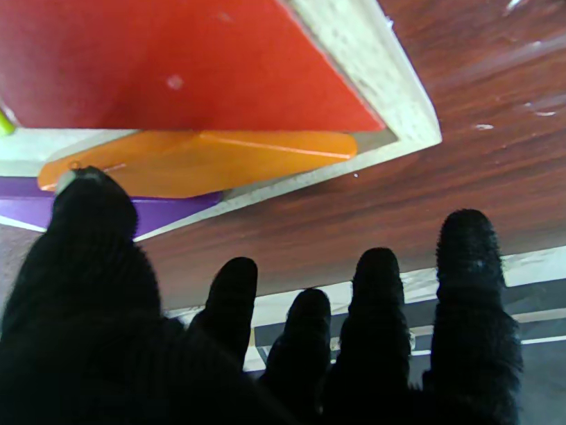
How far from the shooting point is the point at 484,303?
0.11 meters

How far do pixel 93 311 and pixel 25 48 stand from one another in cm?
5.0

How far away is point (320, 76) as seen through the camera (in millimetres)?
87

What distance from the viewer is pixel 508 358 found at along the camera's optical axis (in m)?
0.10

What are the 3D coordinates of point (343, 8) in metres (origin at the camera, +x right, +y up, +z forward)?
(0.011, 0.038, 0.071)

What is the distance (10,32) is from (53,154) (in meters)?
0.05

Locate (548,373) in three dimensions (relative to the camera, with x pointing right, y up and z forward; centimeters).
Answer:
(23.9, -14.6, 35.2)

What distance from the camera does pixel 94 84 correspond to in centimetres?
8.0

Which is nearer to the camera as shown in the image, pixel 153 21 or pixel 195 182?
pixel 153 21

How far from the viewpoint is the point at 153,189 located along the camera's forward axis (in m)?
0.12

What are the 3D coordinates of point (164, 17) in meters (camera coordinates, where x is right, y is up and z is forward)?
(-0.021, 0.035, 0.067)

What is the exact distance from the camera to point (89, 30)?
0.07 m

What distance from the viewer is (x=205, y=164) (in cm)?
11.0

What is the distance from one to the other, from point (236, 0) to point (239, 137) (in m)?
0.04

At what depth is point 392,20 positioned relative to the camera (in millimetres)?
89

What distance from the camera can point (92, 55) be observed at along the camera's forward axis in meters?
0.07

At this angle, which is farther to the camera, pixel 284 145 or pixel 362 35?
pixel 284 145

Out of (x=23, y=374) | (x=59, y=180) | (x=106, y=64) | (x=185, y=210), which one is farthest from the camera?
(x=185, y=210)

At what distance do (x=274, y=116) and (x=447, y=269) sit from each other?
2.70 inches

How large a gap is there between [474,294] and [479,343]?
0.044 ft

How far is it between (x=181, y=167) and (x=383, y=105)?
0.06 meters

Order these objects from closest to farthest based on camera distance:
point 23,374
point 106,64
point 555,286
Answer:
point 23,374 → point 106,64 → point 555,286
